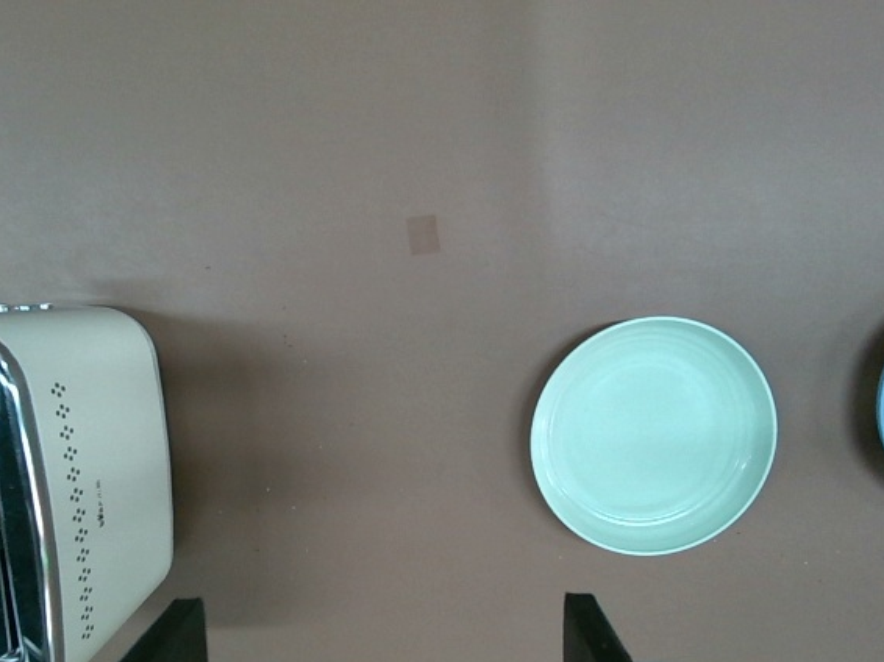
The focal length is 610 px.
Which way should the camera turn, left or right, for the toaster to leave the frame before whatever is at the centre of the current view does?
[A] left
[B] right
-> B
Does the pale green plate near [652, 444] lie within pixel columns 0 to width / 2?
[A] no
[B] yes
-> A
